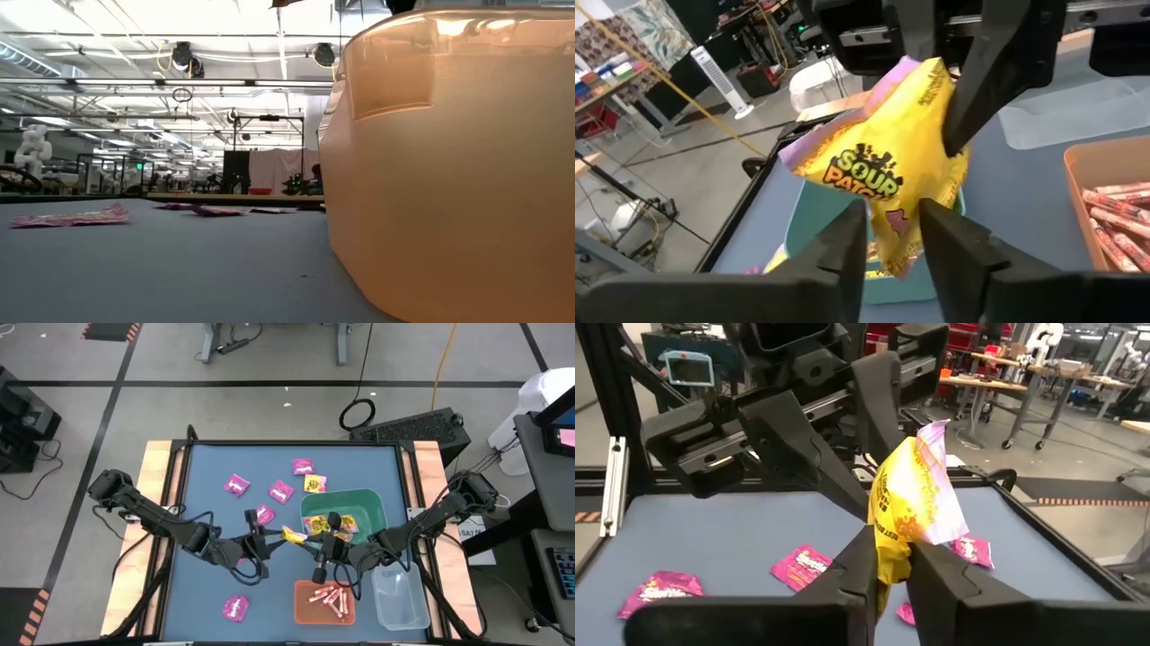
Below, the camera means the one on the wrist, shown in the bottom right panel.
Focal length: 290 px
Of the blue-grey table at x=709, y=538 and the yellow candy packet at x=912, y=502, the lower depth value goes to the yellow candy packet.
Comparing how far the spot at x=616, y=497 and the spot at x=702, y=363 are from the camera, the farther is the spot at x=702, y=363.
Comparing the spot at x=979, y=582 and the spot at x=910, y=516, the smaller distance from the camera belongs to the spot at x=979, y=582.
From the camera, the spot at x=961, y=430 is more distant than the spot at x=862, y=567 by 152.2 inches.
